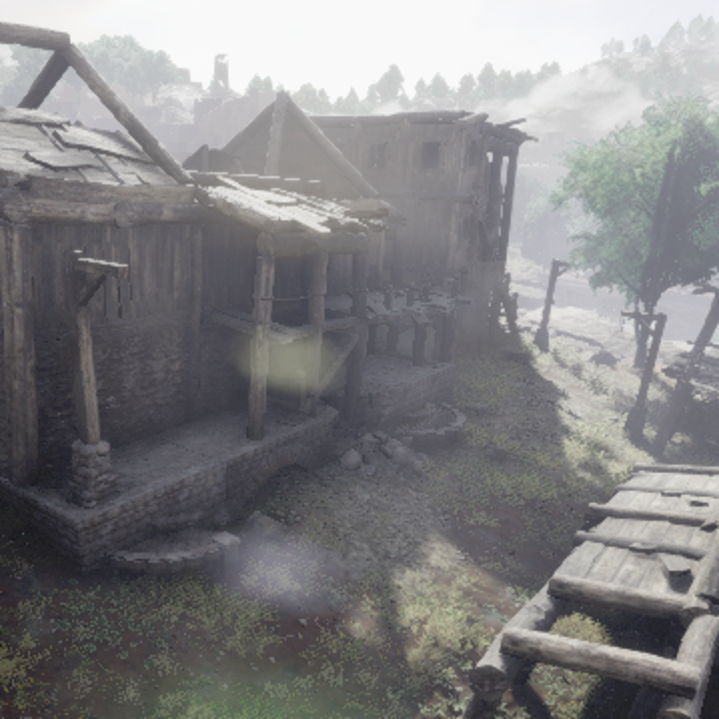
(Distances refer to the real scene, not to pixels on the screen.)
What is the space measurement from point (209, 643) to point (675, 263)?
31.8m

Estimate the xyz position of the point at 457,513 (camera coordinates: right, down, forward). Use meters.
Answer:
(2.63, 4.28, 17.52)

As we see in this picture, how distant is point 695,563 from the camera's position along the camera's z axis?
40.0 feet

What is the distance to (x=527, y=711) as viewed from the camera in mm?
11153

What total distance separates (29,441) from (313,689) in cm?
744

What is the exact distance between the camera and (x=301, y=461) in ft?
55.4

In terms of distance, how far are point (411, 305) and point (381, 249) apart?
10.0 ft

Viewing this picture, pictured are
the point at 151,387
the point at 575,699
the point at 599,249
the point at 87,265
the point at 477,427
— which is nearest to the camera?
the point at 87,265

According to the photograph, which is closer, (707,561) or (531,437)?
(707,561)

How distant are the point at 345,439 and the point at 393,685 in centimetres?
911

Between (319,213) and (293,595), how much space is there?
9426 mm

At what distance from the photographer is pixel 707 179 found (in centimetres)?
3589

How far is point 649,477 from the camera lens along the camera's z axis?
18.0m

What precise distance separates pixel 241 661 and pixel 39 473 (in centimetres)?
608

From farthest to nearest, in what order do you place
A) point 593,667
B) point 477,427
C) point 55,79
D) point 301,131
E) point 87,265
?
1. point 301,131
2. point 477,427
3. point 55,79
4. point 87,265
5. point 593,667

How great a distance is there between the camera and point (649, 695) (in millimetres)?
10274

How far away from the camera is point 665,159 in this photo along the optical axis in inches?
1381

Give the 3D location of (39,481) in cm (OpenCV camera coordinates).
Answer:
(-685, 260, 1277)

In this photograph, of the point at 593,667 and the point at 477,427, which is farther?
the point at 477,427

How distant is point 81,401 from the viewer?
11565mm

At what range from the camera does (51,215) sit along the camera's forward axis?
12355 mm

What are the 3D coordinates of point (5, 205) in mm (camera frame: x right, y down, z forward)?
(-6505, -2788, 11553)

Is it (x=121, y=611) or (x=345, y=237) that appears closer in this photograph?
(x=121, y=611)
